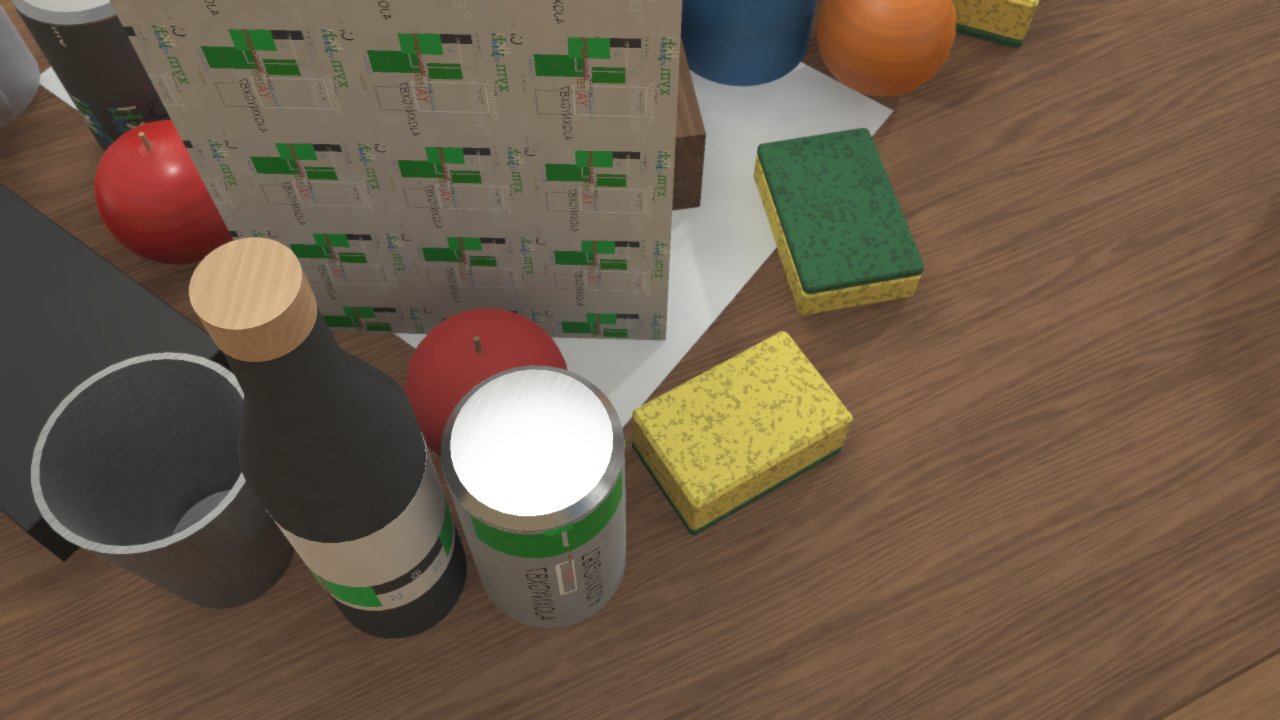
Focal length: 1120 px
| the surface at (903, 302) depth | 576 millimeters |
| the surface at (87, 209) depth | 603 millimeters |
| the bottle seen at (331, 446) depth | 350 millimeters |
| the sponge seen at (739, 431) depth | 499 millimeters |
| the cup seen at (160, 480) depth | 488 millimeters |
| the surface at (1186, 702) depth | 476 millimeters |
| the surface at (662, 286) observed depth | 519 millimeters |
| camera depth of the surface at (906, 47) | 593 millimeters |
